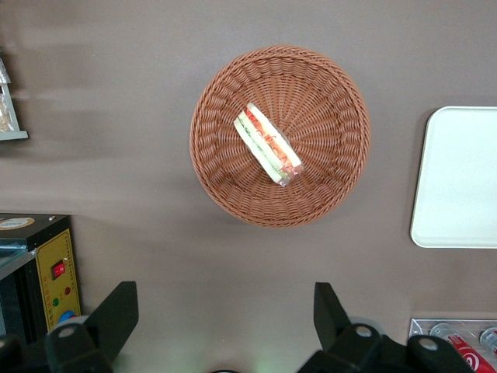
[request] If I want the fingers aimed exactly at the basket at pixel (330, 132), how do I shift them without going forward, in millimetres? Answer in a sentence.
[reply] You'd go 154 millimeters right and 92 millimeters up.
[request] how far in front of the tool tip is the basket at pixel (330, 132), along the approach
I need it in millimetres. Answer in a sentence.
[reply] I'd say 382 millimeters.
